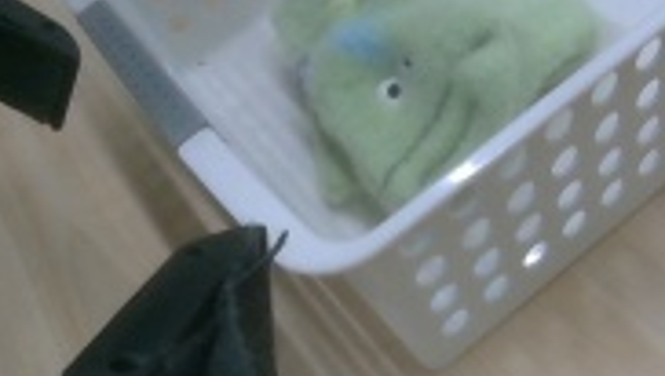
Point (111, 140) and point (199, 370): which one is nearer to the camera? point (199, 370)
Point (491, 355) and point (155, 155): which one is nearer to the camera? point (491, 355)
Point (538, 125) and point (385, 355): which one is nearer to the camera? point (538, 125)
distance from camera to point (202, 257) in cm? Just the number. 9.2
